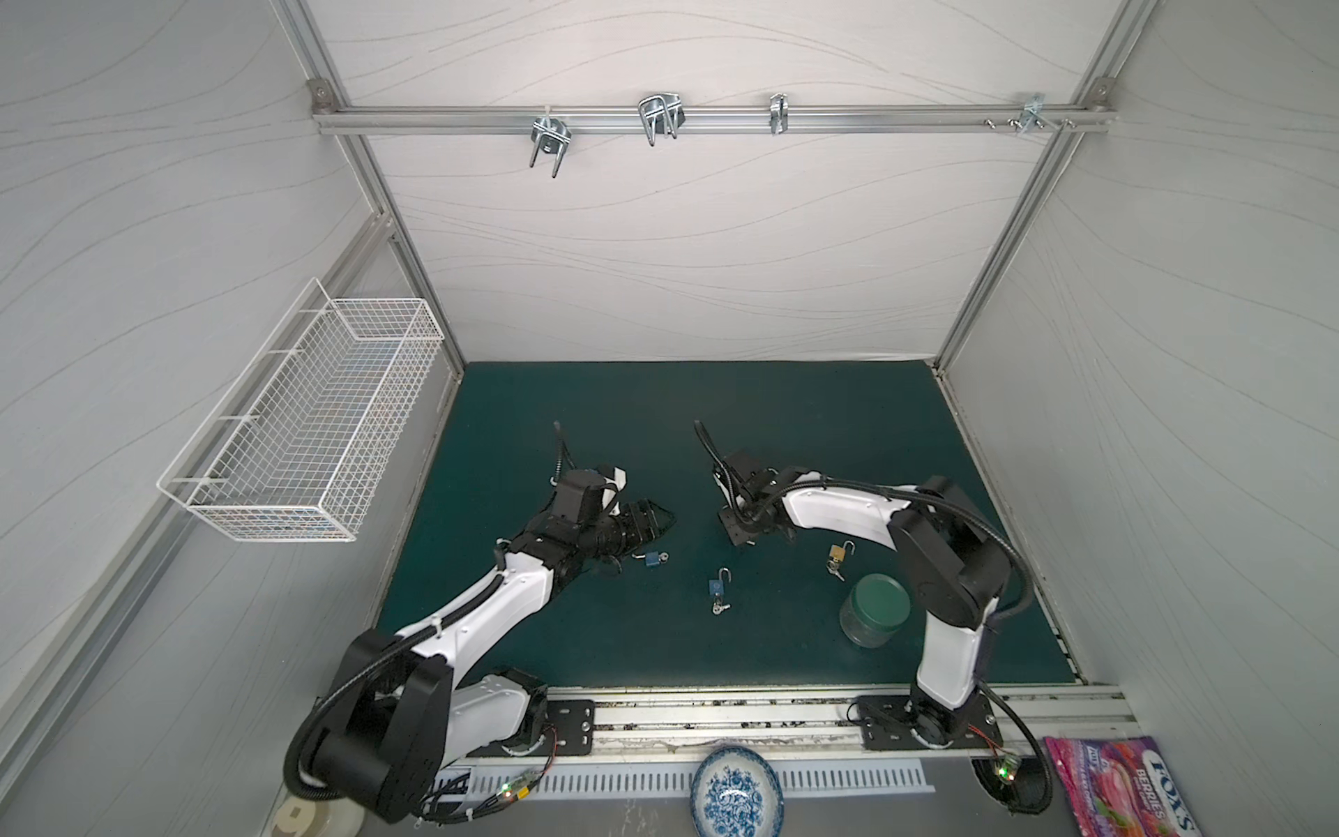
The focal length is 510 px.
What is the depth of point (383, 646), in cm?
43.3
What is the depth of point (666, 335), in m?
1.21
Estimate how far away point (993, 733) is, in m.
0.75
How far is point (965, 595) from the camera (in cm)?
49.4
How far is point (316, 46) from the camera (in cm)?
74.9
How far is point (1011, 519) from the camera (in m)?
1.03
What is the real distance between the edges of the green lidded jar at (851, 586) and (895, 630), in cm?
8.4
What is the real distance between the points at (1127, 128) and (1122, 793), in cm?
96.3
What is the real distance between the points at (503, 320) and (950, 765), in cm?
115.5
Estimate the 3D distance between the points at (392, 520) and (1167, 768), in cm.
130.0
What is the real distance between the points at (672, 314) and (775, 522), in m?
0.61
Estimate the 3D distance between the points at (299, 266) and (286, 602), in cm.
48.2
